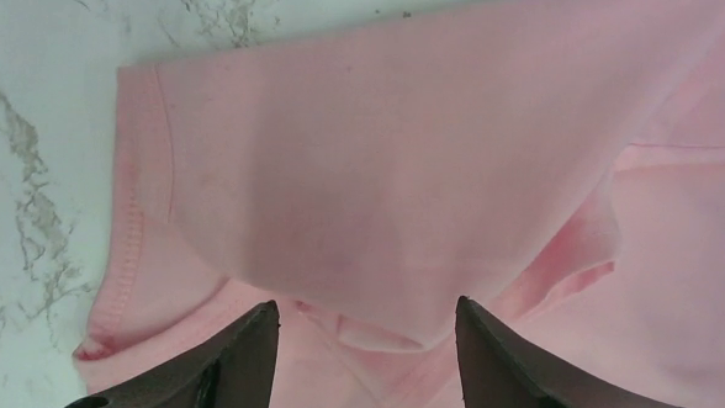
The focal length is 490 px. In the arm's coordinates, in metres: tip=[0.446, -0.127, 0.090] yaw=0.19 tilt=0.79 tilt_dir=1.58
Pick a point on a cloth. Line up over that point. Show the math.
Cloth: at (538, 155)
Going straight down, the gripper lands at: (345, 285)
Gap right in the image ≈ 0.081 m
Gap up in the image ≈ 0.054 m
Image right, in the arm's axes = (cos(yaw), sin(yaw)) = (cos(0.19), sin(0.19)) = (0.982, 0.189)
Image up, in the arm's axes = (-sin(yaw), cos(yaw)) = (-0.189, 0.982)
Move = gap right × image right + gap up × image up = 0.081 × (0.982, 0.189) + 0.054 × (-0.189, 0.982) = (0.069, 0.068) m
Target = tip + move = (0.446, -0.127) + (0.069, 0.068) = (0.515, -0.059) m
Length of the move = √(0.069² + 0.068²) = 0.097 m
Lined up before moving (within 0.02 m)? 0.097 ≥ 0.02, so no
